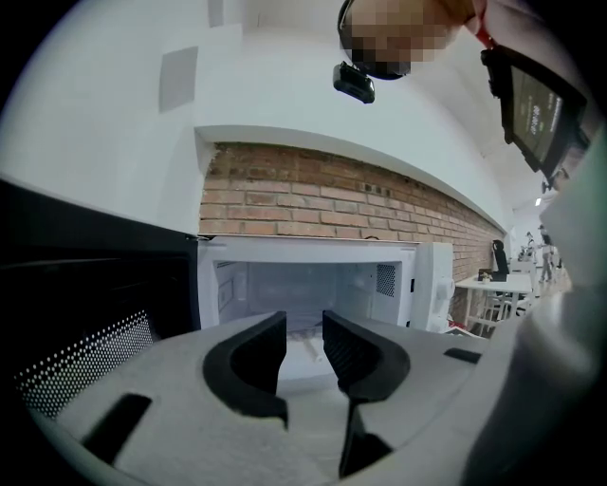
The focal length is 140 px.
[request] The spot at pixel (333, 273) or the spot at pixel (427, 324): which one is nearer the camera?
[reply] The spot at pixel (427, 324)
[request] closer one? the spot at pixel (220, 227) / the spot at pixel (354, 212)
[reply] The spot at pixel (220, 227)
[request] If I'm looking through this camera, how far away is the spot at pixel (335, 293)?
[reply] 45.7 centimeters
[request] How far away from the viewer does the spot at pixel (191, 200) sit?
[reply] 41.7 centimeters
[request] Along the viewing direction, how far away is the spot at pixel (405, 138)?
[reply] 52.9 centimeters
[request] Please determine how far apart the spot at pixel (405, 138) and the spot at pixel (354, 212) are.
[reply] 48.4 centimeters
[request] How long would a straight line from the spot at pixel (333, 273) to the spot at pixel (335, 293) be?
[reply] 6.7 centimeters
